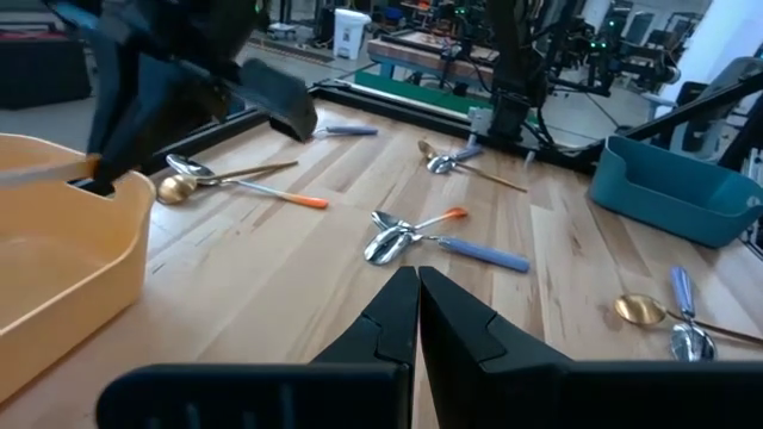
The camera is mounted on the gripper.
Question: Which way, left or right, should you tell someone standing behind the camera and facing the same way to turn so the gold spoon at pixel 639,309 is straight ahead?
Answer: right

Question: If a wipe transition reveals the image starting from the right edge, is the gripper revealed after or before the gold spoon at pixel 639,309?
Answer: after

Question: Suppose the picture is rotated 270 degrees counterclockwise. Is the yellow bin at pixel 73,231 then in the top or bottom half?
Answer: top

